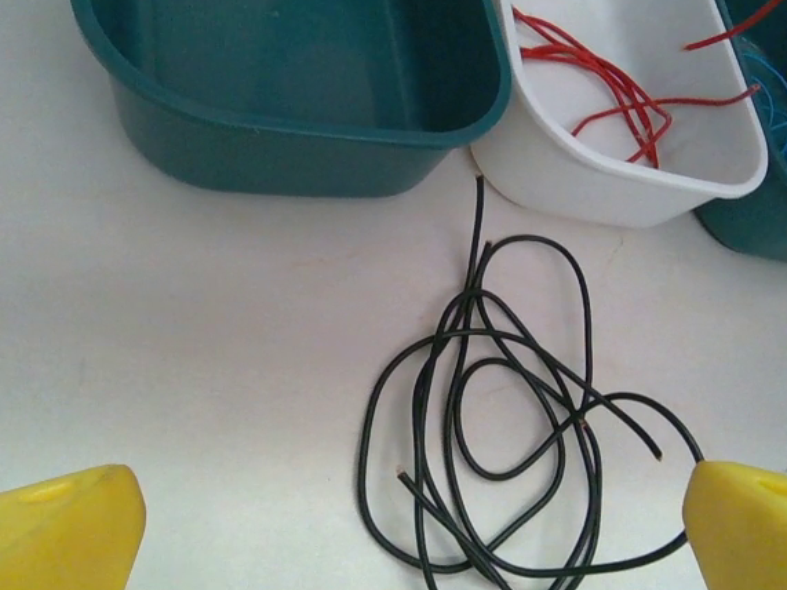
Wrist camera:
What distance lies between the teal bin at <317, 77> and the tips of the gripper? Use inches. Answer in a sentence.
The fingertips are 9.0 inches from the teal bin at <317, 77>.
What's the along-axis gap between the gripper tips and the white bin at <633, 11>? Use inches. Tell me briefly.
14.0 inches along the approach axis.
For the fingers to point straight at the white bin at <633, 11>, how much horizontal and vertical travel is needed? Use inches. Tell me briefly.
Just 6.2 inches to the right and 3.3 inches up.
